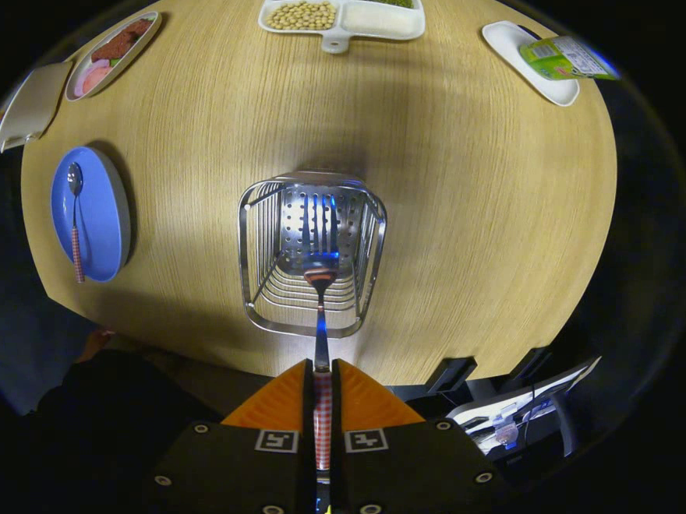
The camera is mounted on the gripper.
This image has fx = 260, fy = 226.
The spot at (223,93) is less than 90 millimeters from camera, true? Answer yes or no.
no
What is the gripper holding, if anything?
A fork with a checked handle
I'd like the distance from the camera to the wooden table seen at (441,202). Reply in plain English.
The wooden table seen at (441,202) appears at a camera distance of 212 millimeters.
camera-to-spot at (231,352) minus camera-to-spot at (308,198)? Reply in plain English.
The front-to-back separation from the spot at (308,198) back to the spot at (231,352) is 133 millimeters.
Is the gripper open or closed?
The gripper is closed around the handle of a utensil.
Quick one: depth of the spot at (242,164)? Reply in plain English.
The spot at (242,164) sits 203 millimeters from the camera.
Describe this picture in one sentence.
A gripper holds a fork with a red-and-white checked handle over a metal wire basket on a wooden table, with a blue plate and spoon, dishes of food and a green packet around it.
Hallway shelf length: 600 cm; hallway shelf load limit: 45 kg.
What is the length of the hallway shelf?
The hallway shelf is 600 cm long.
